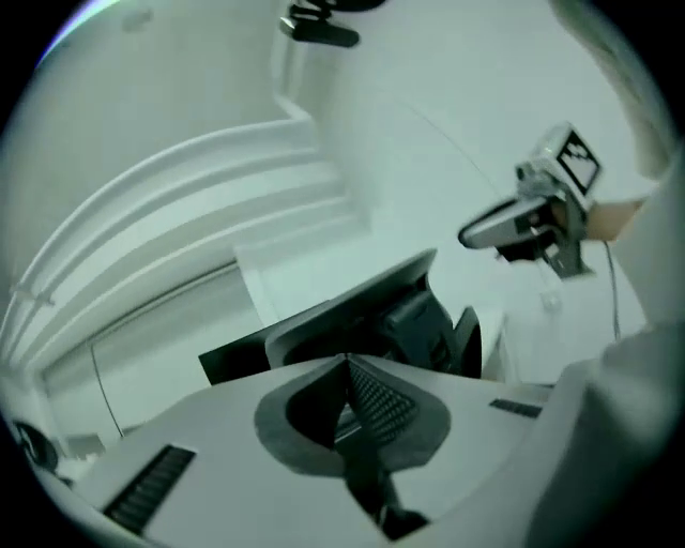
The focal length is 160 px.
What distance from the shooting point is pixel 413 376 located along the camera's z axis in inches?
2.72

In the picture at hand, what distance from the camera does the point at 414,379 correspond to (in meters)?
0.07

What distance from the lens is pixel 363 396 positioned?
0.08m
